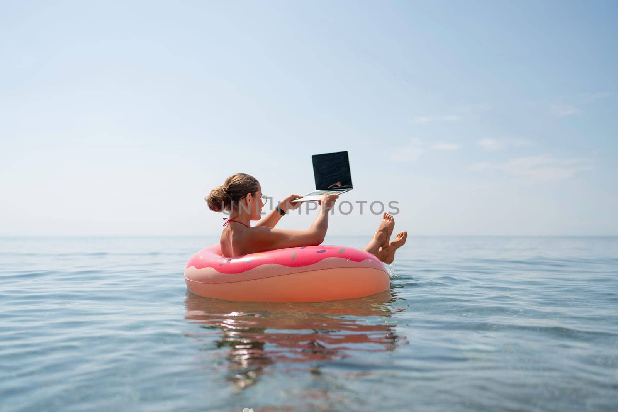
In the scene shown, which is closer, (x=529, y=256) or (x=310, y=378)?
(x=310, y=378)

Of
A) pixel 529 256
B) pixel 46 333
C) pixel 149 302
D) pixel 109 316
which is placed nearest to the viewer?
pixel 46 333

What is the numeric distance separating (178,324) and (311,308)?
1.30 metres

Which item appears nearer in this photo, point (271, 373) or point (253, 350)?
point (271, 373)

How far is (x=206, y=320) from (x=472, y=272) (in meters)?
6.18

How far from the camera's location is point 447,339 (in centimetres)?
313

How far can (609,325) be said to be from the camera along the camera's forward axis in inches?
144

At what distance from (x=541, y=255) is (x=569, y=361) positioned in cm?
1334

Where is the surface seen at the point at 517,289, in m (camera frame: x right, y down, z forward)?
(3.01, 1.20, 6.03)

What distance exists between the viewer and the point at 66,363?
2713 millimetres

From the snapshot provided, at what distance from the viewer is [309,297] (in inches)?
177

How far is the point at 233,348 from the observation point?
2.87m

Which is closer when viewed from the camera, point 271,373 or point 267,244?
point 271,373

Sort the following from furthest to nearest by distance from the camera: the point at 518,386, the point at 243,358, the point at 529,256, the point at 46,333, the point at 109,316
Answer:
the point at 529,256 → the point at 109,316 → the point at 46,333 → the point at 243,358 → the point at 518,386

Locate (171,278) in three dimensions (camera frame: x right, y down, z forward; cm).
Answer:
(-248, 132, 753)

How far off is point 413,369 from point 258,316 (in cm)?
181

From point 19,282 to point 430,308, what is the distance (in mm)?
6841

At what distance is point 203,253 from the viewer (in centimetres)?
552

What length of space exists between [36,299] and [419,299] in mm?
4858

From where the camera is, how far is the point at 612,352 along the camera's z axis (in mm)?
2877

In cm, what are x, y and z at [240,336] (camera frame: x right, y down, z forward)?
(-52, 100, 319)

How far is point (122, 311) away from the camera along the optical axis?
4520 mm

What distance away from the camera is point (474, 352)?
2805 millimetres
